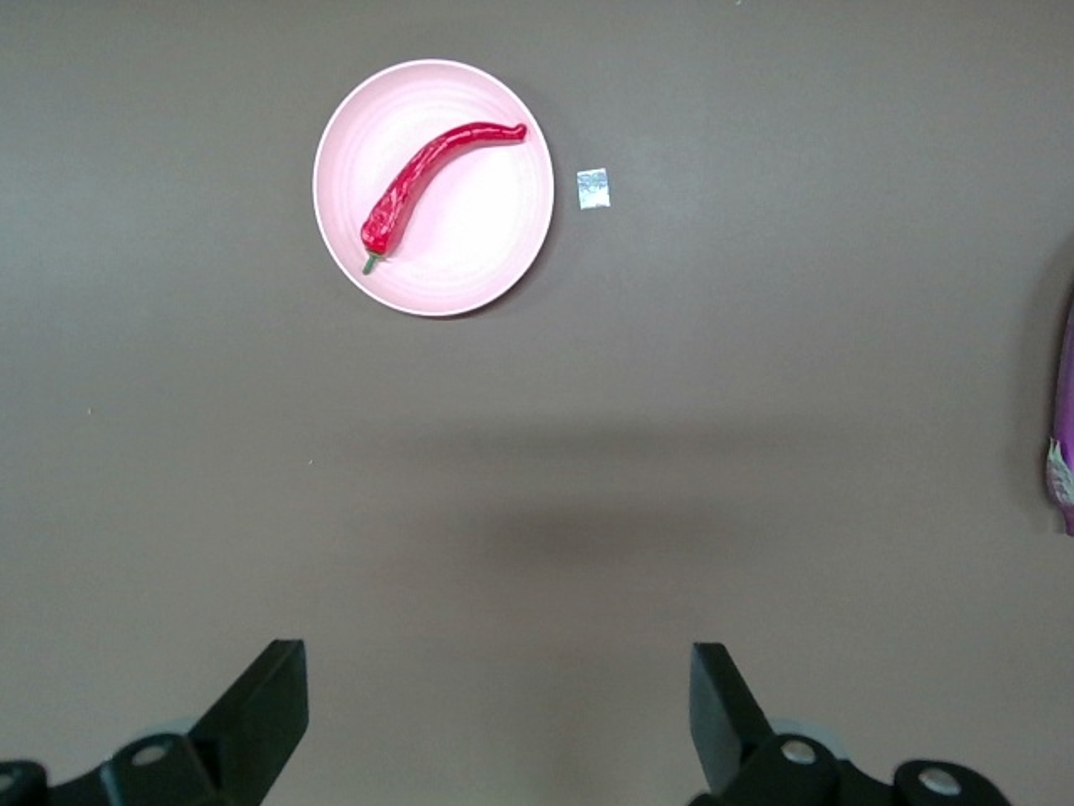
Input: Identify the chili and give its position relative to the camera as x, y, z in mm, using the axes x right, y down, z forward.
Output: (-131, -146, 528)
